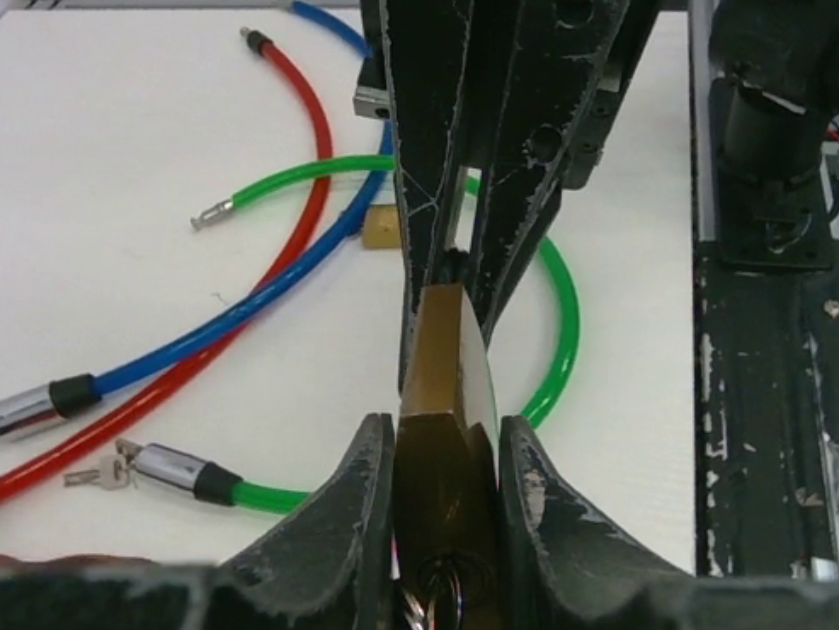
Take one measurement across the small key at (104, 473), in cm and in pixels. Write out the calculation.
Real size ~ 3.7 cm
Edges: (65, 473), (130, 473)
Size in pixels = 130 - 65 = 65 px
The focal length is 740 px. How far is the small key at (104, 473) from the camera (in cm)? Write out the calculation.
Distance = focal length * real size / size in pixels = 740 * 3.7 / 65 = 42.1 cm
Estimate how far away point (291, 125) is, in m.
0.603
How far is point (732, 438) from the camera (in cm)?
39.7
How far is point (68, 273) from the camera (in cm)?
52.1
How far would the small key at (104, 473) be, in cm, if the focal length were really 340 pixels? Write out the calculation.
Distance = focal length * real size / size in pixels = 340 * 3.7 / 65 = 19.4 cm
